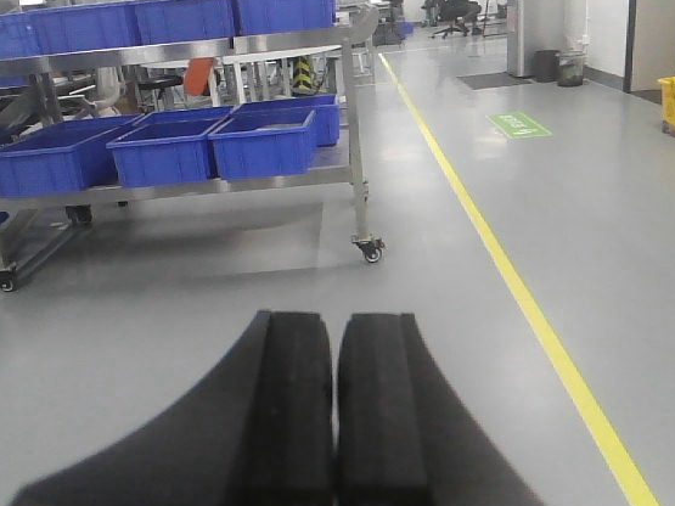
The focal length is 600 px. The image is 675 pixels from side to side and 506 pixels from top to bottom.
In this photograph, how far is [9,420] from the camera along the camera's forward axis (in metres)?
1.645

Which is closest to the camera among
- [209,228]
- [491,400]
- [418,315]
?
[491,400]

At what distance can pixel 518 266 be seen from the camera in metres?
2.186

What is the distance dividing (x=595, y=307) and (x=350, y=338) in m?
1.971

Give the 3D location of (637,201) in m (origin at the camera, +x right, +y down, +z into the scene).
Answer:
(1.289, -0.225, 2.638)

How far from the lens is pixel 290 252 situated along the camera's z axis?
2475mm

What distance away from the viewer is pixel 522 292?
79.53 inches

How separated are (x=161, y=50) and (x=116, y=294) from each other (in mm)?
923

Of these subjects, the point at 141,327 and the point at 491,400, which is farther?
the point at 141,327

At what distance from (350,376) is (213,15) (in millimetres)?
2128

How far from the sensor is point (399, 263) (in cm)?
229.1

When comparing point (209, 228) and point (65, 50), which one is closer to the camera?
point (65, 50)

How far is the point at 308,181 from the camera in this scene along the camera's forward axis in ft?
7.094

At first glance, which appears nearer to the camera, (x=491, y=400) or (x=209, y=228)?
(x=491, y=400)

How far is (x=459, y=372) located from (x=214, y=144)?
1.113 meters

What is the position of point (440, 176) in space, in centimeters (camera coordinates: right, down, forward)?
(54.6, -40.4, 317.9)

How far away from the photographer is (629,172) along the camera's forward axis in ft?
9.747

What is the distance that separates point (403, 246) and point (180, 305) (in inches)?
35.38

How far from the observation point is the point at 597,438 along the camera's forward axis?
1.404m

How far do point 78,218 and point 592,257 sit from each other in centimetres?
233.7

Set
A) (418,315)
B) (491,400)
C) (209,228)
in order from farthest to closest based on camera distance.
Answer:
(209,228) > (418,315) > (491,400)

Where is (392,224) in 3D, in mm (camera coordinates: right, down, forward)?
(241, -127, 2657)

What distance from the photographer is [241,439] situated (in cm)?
7.7
